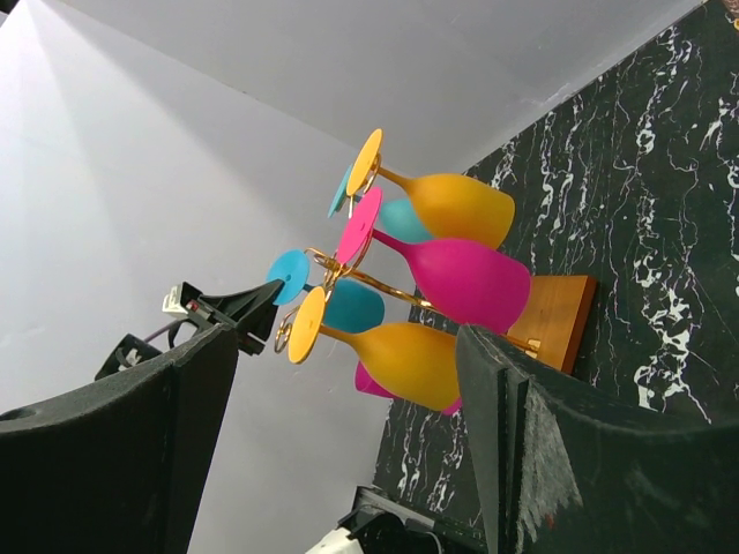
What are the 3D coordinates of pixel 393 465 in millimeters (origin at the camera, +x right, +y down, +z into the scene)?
(43, 349, 857)

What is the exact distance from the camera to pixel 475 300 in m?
0.408

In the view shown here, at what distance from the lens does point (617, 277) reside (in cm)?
55.1

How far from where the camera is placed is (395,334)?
0.441m

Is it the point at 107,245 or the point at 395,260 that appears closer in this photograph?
the point at 107,245

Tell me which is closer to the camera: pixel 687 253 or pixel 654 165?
pixel 687 253

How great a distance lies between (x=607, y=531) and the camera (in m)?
0.065

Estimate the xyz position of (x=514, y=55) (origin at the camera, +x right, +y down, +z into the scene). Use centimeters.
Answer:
(24.5, -38.4, 76.7)

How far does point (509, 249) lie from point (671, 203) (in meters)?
0.278

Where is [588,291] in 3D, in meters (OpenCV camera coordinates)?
(0.272, 0.013, 0.563)

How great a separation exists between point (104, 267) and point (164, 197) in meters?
0.174

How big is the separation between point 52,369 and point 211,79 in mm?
659

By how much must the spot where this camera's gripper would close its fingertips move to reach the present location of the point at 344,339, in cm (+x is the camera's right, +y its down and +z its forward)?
(-1.6, 3.8, 27.4)

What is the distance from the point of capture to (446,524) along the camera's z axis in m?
0.661

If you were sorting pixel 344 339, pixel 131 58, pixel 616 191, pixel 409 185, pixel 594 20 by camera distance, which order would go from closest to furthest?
pixel 344 339 < pixel 409 185 < pixel 616 191 < pixel 594 20 < pixel 131 58

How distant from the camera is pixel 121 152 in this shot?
873 millimetres

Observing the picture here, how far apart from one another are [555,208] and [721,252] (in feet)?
0.898

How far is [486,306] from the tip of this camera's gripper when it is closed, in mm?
284

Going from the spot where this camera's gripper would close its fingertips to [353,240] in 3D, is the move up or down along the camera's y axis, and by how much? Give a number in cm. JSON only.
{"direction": "up", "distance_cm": 5.2}

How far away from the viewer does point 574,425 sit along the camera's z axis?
70 mm

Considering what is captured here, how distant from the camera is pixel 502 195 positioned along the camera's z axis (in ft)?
1.613

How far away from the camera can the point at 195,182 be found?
92.1cm

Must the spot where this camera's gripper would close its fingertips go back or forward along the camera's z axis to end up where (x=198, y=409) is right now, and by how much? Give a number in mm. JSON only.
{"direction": "back", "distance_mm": 37}

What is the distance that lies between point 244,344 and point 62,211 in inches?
20.37

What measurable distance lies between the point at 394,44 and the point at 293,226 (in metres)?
0.413

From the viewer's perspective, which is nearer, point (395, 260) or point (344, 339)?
point (344, 339)

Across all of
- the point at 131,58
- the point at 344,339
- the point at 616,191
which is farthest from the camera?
the point at 131,58
